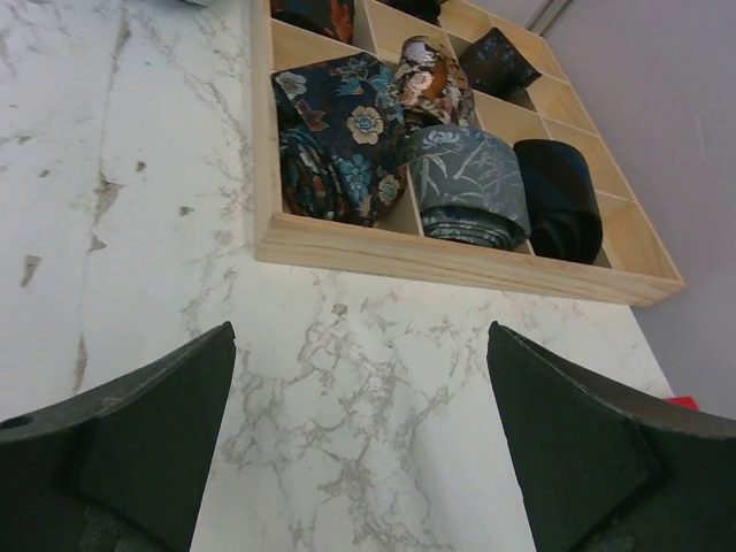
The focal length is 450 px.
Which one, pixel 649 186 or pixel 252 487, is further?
pixel 649 186

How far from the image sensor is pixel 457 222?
1.147ft

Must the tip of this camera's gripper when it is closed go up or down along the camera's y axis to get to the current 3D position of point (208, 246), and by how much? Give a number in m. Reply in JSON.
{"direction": "up", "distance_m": 0.041}

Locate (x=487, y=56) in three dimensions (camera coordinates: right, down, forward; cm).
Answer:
(13.4, -24.4, 49.4)

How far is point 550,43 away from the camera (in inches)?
27.09

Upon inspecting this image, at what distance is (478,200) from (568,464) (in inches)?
10.25

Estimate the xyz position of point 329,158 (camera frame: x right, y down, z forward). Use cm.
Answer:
(-2.4, -7.7, 29.2)

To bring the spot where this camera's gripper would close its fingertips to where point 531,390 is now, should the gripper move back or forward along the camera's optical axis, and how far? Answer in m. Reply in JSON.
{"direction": "back", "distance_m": 0.036}

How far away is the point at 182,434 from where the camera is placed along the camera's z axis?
108mm

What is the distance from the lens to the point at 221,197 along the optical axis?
0.33 m

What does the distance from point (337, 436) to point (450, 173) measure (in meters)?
0.20

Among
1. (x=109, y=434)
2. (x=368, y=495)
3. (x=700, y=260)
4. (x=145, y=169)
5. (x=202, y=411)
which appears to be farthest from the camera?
(x=700, y=260)

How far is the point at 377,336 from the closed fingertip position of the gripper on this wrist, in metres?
0.18

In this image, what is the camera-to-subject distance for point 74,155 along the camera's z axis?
29.5 cm

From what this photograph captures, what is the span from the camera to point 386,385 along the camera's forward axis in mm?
310

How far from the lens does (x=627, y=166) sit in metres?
0.56

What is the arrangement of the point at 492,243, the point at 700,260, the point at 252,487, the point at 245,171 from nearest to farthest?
the point at 252,487
the point at 245,171
the point at 492,243
the point at 700,260

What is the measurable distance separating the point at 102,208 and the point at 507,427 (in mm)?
275

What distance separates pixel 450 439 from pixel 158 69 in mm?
371

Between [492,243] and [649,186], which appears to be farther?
[649,186]

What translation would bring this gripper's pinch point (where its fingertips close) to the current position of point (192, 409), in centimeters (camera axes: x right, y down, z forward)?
(-4.2, 1.3, -3.4)

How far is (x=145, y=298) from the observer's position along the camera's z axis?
0.27m

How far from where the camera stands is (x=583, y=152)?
0.59m

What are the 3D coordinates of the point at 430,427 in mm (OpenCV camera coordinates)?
(45, 103, 308)

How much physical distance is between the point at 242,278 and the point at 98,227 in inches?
3.66

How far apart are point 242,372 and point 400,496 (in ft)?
0.41

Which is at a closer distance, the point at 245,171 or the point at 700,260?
the point at 245,171
